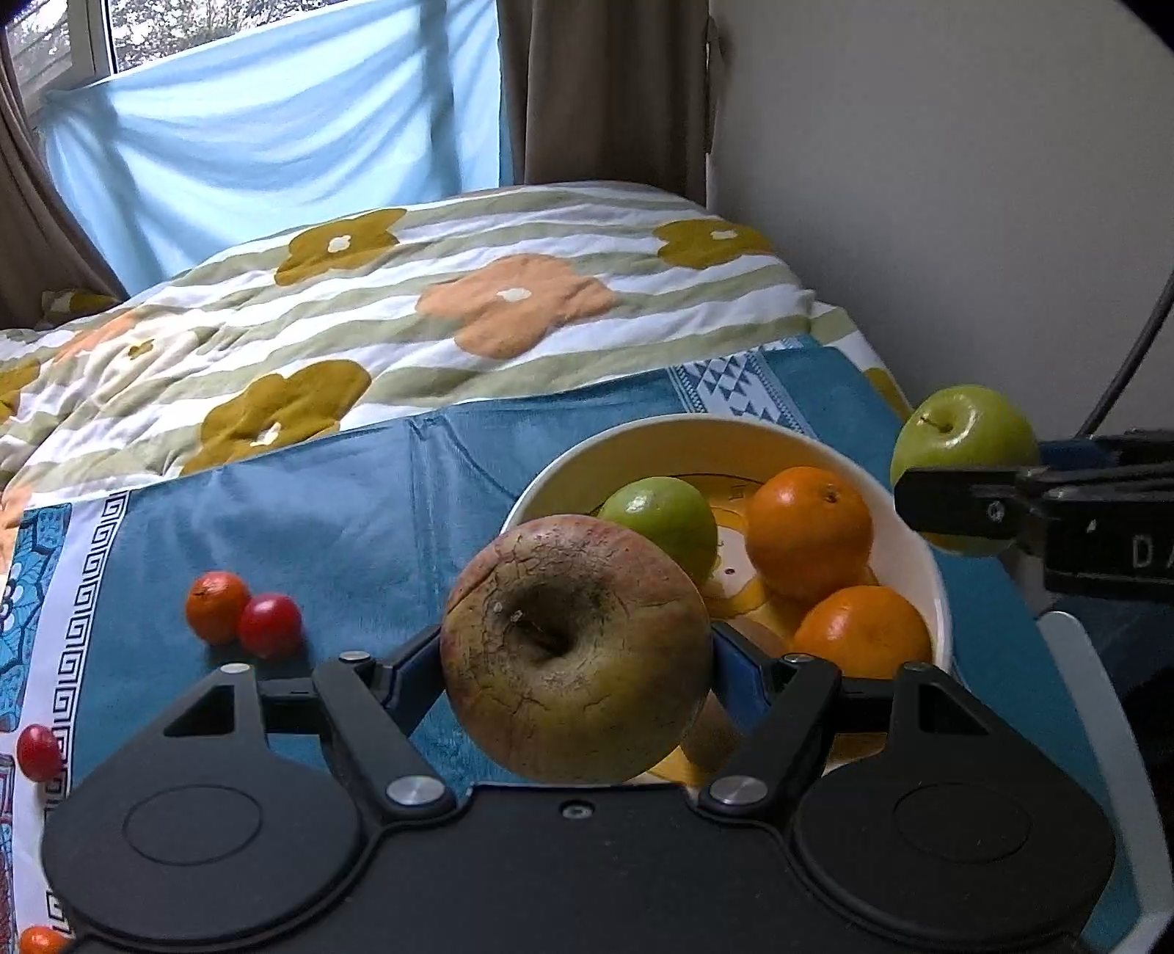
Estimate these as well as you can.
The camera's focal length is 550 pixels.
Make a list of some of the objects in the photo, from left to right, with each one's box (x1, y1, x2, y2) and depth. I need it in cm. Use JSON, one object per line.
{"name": "floral striped blanket", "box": [0, 183, 903, 569], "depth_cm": 73.5}
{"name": "orange fruit", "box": [185, 571, 251, 646], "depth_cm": 21.2}
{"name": "red cherry tomato", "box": [237, 594, 302, 660], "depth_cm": 21.2}
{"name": "brown curtain", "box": [497, 0, 711, 204], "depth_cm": 105.1}
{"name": "white bowl", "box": [503, 414, 952, 671], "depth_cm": 27.7}
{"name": "green lime", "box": [597, 477, 718, 586], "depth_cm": 21.0}
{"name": "orange fruit", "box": [745, 466, 873, 603], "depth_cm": 20.8}
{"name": "orange fruit", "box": [791, 586, 933, 680], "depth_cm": 17.6}

